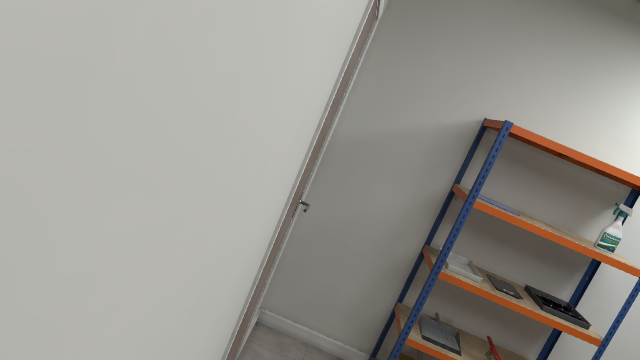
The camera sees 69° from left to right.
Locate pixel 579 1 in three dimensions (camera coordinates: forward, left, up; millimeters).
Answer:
(2636, -1468, 1010)

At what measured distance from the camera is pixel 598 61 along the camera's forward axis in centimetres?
267.6

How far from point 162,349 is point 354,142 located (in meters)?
2.346

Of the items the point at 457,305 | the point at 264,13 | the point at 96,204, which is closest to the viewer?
the point at 96,204

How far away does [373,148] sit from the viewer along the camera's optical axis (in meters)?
2.882

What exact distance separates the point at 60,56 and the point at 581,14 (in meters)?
3.058

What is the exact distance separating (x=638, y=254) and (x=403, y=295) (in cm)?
143.5

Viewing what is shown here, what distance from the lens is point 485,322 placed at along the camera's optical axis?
9.806 ft

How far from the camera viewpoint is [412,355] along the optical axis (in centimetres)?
307.4

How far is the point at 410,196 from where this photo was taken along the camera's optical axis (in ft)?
9.538

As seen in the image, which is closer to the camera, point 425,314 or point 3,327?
point 3,327

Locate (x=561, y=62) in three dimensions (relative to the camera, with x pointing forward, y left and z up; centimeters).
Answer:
(269.6, -139.7, 68.0)

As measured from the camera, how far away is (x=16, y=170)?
0.193m

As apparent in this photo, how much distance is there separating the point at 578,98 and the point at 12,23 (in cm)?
305.4

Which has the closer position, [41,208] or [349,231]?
[41,208]

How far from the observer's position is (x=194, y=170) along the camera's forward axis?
17.01 inches

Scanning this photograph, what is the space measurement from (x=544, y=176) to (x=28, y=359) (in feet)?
9.714

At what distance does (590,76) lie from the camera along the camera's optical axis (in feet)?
8.836

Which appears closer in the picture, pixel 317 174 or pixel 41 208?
pixel 41 208

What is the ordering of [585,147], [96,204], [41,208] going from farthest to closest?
[585,147]
[96,204]
[41,208]

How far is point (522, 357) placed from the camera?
9.725ft

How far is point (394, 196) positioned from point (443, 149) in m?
0.414

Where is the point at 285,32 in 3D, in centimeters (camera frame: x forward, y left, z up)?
(55.5, 4.1, 17.6)
